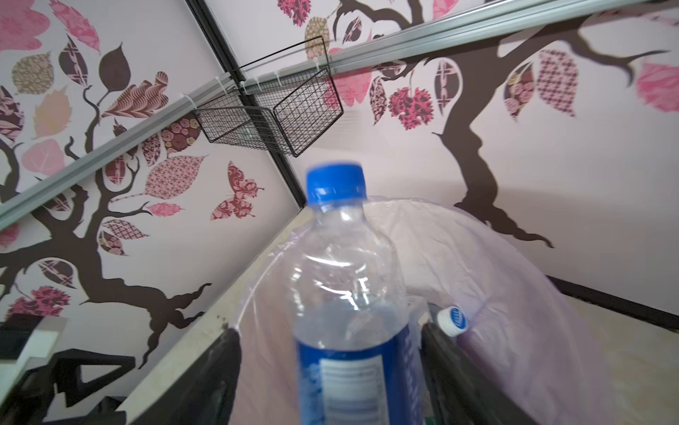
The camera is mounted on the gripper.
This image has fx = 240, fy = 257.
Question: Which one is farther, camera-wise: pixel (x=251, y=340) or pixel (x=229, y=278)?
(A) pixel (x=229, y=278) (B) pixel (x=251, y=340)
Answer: (A) pixel (x=229, y=278)

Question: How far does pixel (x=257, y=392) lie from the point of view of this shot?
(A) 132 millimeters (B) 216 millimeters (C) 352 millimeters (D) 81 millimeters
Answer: (B) 216 millimeters

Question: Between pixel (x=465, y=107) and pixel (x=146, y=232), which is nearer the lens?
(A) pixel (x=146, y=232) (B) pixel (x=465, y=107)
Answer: (B) pixel (x=465, y=107)

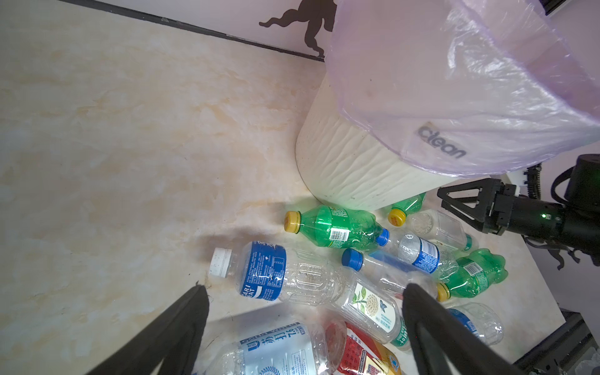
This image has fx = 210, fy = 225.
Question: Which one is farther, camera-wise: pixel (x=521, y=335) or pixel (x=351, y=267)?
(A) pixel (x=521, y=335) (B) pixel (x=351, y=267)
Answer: (A) pixel (x=521, y=335)

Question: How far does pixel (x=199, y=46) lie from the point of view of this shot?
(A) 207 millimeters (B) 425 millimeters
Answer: (B) 425 millimeters

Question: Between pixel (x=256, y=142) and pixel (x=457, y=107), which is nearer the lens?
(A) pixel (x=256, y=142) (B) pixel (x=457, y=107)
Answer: (B) pixel (x=457, y=107)

